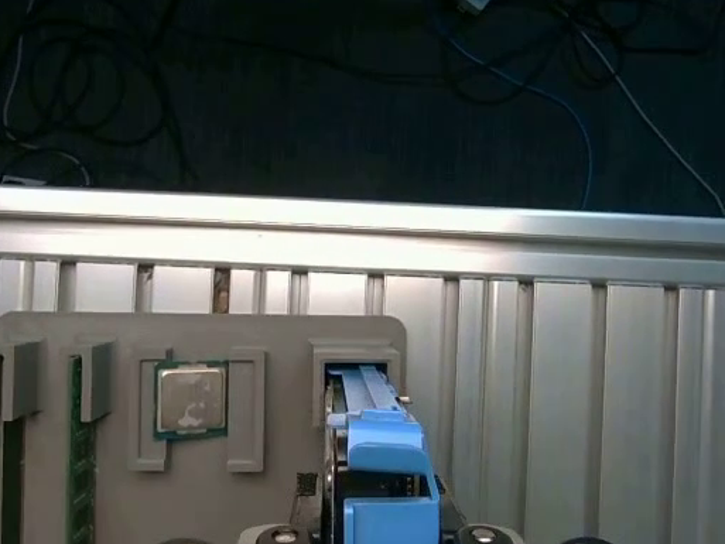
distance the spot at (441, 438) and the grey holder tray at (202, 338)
Roughly 134 mm in a straight line.
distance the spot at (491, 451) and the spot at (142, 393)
Roughly 180 mm in a straight line.
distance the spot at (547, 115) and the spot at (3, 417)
Roughly 1144 mm in a straight line.
